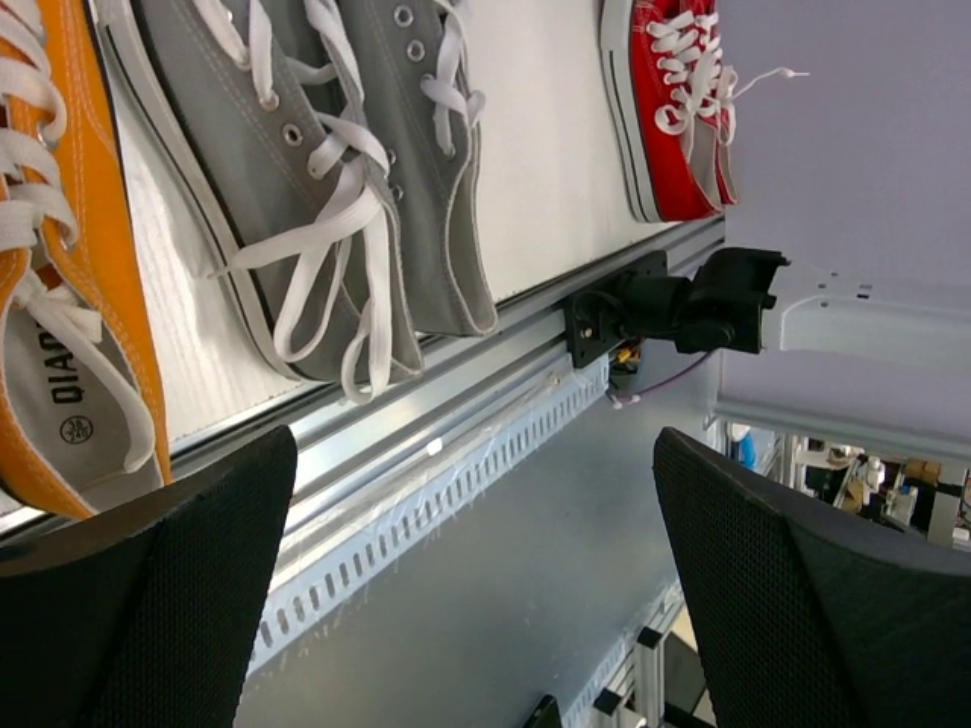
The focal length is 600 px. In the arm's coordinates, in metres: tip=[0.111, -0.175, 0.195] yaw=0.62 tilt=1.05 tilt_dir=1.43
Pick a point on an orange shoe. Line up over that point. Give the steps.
Orange shoe: at (82, 416)
Spot straight below the gripper: (156, 354)
Offset right in the image ≈ -0.038 m
Offset up in the image ≈ -0.017 m
Image right, in the arm's axes = (cos(yaw), sin(yaw)) = (cos(0.62), sin(0.62)) = (0.814, 0.581)
Image up, in the arm's axes = (-sin(yaw), cos(yaw)) = (-0.581, 0.814)
Move = offset right * image right + offset up * image up = -0.038 * (0.814, 0.581) + (-0.017) * (-0.581, 0.814) = (-0.021, -0.036) m
New position = tip + move = (0.111, -0.175) + (-0.021, -0.036) = (0.090, -0.211) m
Distance to move = sqrt((-0.021)^2 + (-0.036)^2) = 0.042 m
Lined up to begin with (within 0.02 m)? 0.042 >= 0.02, so no
